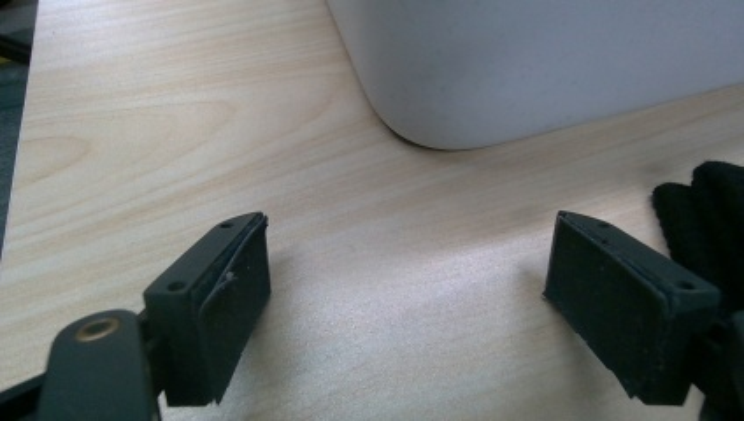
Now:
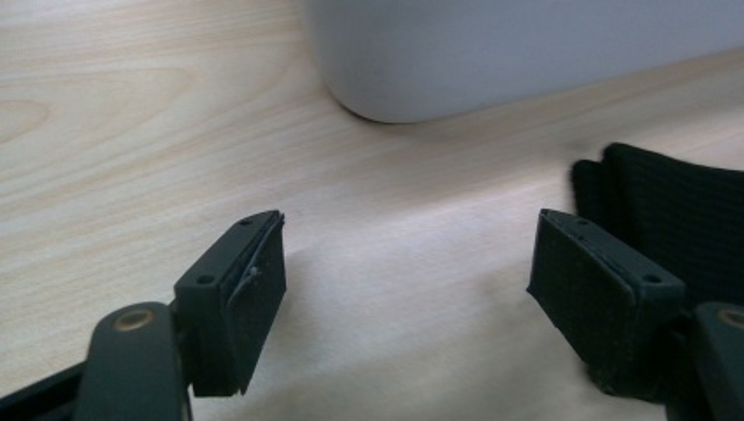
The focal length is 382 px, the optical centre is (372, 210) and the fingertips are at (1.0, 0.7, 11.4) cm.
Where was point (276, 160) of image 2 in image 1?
[324, 191]
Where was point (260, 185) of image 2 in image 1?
[308, 217]
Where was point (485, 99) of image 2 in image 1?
[551, 120]
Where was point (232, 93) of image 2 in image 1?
[275, 124]
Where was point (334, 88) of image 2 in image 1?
[383, 113]
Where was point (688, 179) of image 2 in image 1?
out of view
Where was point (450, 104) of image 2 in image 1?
[513, 124]
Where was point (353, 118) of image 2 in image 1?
[405, 145]
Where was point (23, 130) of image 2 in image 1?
[62, 166]
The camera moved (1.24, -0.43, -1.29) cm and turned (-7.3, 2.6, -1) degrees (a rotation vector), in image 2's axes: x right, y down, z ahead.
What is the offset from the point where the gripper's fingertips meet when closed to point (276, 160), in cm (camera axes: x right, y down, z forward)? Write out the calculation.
In image 1: (324, 191)
Lens distortion: small
Corrected for the turn = (324, 191) rotated by (7.3, -2.6, 1) degrees = (306, 140)
Disparity in x = 306 - 276 = 30 px
Pixels from centre = 306 - 372 = -66 px
Depth = (focal length · move right - pixels from centre · move ahead) / disparity = (382 · 1.24 - (-66) · (-1.29)) / 30 = (473.68 - 85.14) / 30 = 388.54 / 30 = 13.0 cm
Right of the camera = (x - centre x) · depth / focal length = (276 - 372) · 13.0 / 382 = -3.3 cm
Down from the camera = (y - centre y) · depth / focal length = (160 - 210) · 13.0 / 382 = -1.7 cm
Offset = (right, down, depth) - fingertips = (-3.3, -1.7, 13.0) - (1.0, 0.7, 11.4) = (-4.3, -2.4, 1.6) cm
Is that point where the fingertips would close? no
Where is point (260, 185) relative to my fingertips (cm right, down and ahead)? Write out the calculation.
In image 1: (308, 217)
Lens distortion: small
Corrected for the turn = (308, 217) rotated by (7.3, -2.6, 1) degrees = (290, 167)
Disparity in x = 290 - 260 = 30 px
Pixels from centre = 290 - 372 = -82 px
Depth = (focal length · move right - pixels from centre · move ahead) / disparity = (382 · 1.24 - (-82) · (-1.29)) / 30 = (473.68 - 105.78) / 30 = 367.9 / 30 = 12.3 cm
Right of the camera = (x - centre x) · depth / focal length = (260 - 372) · 12.3 / 382 = -3.6 cm
Down from the camera = (y - centre y) · depth / focal length = (185 - 210) · 12.3 / 382 = -0.8 cm
Offset = (right, down, depth) - fingertips = (-3.6, -0.8, 12.3) - (1.0, 0.7, 11.4) = (-4.6, -1.5, 0.9) cm
Is that point where the fingertips would close? maybe
